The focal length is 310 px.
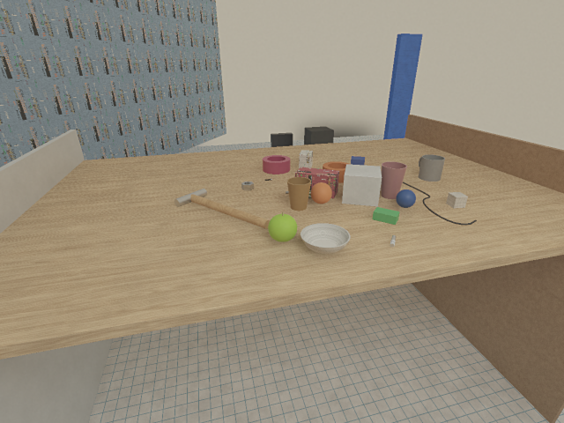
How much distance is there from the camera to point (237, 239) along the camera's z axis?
0.790 m

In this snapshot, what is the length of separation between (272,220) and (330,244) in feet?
0.500

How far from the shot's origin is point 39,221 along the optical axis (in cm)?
88.7

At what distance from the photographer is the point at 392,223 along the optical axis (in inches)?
33.61

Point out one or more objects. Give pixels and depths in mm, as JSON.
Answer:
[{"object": "hammer", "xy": [220, 208], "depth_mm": 913}, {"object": "cup", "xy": [391, 179], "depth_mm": 977}, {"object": "box", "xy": [361, 185], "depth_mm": 944}, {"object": "mug", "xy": [431, 167], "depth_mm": 1139}]

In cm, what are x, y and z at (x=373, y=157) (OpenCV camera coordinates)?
(42.8, -25.4, 146.1)

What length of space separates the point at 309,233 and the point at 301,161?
576 mm

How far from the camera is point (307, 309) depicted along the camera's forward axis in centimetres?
173.3

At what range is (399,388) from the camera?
1.312 m

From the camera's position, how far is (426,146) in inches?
64.38

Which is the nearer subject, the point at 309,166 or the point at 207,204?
the point at 207,204

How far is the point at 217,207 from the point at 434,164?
78.9 centimetres

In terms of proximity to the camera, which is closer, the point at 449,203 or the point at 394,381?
the point at 449,203

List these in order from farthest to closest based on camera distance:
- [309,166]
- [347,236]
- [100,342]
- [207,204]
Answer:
1. [100,342]
2. [309,166]
3. [207,204]
4. [347,236]

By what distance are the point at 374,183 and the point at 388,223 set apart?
137 mm

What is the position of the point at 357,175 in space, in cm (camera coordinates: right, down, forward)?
(22.6, -10.7, 93.6)

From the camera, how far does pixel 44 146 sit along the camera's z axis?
1.108 metres

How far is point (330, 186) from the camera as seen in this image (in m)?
1.006
